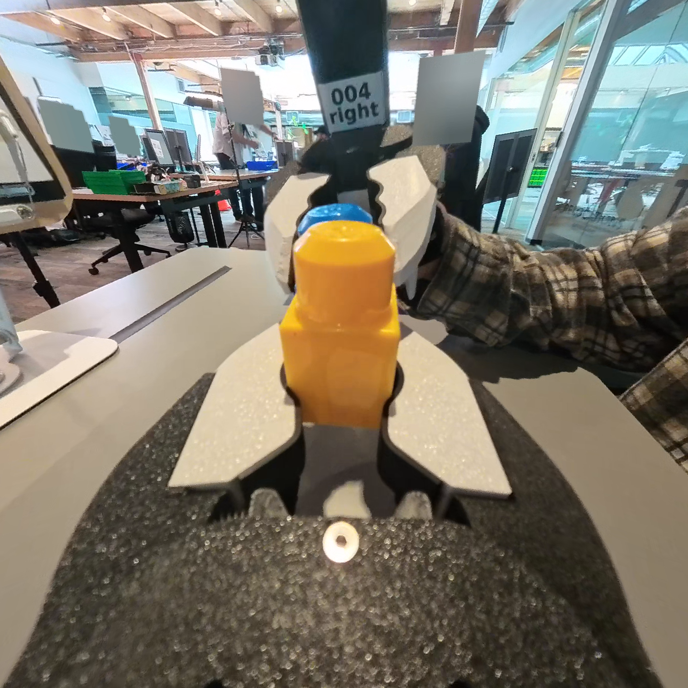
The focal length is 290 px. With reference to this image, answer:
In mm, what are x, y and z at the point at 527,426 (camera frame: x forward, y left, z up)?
(264, -168, -76)

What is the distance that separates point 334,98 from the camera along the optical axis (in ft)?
0.586

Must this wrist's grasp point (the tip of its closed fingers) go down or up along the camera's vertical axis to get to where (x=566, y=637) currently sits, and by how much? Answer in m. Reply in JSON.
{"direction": "down", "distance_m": 0.051}

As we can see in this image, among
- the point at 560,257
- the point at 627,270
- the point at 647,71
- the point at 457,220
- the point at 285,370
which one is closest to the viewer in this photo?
the point at 285,370

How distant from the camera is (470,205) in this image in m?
1.615

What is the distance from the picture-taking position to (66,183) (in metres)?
0.323

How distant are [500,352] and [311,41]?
344 mm

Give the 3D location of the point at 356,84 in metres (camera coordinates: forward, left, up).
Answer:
(0.171, -0.008, 0.154)

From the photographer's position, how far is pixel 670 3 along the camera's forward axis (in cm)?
233.2

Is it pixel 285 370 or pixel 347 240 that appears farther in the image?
pixel 285 370

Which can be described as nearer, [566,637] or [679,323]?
[566,637]

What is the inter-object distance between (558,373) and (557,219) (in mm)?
4348

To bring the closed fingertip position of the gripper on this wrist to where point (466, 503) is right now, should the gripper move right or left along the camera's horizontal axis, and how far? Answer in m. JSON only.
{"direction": "right", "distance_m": 0.026}

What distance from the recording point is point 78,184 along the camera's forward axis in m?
2.392

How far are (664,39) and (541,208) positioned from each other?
146.9cm

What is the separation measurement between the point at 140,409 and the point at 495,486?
31.3 centimetres

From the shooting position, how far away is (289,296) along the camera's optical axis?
502 mm

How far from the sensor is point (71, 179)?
2317 millimetres

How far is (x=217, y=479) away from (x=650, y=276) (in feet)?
1.330

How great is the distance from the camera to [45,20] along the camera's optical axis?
4.937m

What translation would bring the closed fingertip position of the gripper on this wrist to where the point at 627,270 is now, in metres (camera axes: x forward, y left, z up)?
(0.151, -0.290, 0.066)

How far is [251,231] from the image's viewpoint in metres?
4.122

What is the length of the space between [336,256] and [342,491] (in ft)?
0.631

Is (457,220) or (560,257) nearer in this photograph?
(457,220)

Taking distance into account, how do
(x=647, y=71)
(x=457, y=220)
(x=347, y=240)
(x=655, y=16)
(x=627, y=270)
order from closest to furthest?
(x=347, y=240), (x=457, y=220), (x=627, y=270), (x=655, y=16), (x=647, y=71)

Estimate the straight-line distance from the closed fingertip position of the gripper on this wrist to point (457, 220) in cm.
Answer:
19.2

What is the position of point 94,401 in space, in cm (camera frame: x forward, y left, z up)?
(28.4, 24.6, -5.6)
